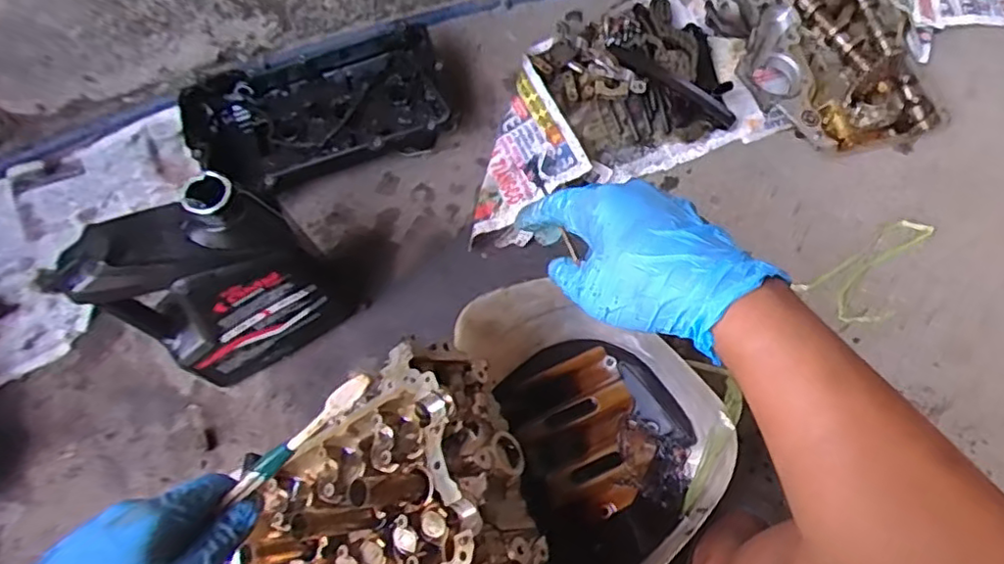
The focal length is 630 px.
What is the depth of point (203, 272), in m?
0.702
